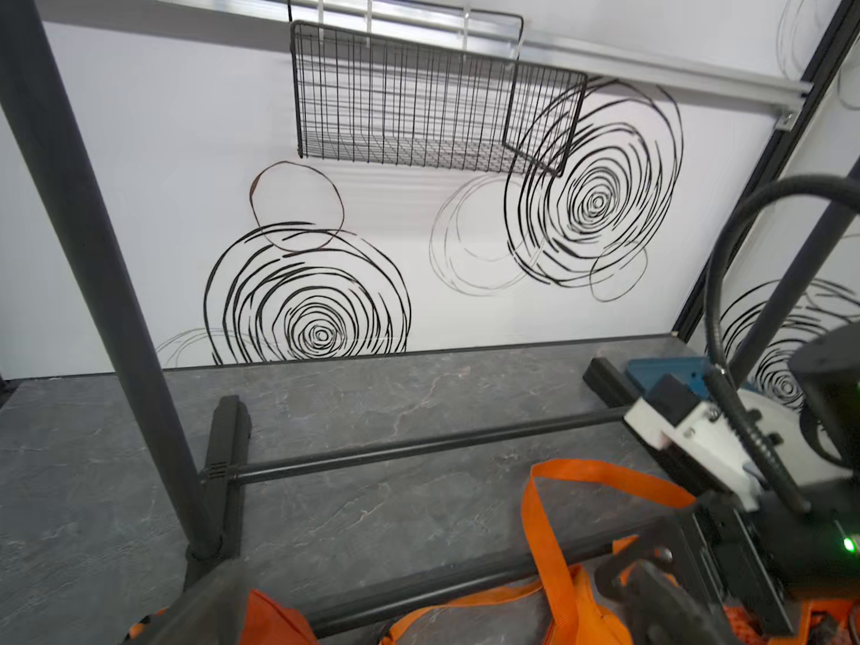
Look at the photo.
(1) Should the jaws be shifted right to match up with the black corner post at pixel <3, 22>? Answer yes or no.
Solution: no
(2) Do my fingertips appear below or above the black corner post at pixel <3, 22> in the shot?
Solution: below
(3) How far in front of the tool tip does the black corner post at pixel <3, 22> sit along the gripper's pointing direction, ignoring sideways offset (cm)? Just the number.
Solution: 11.9
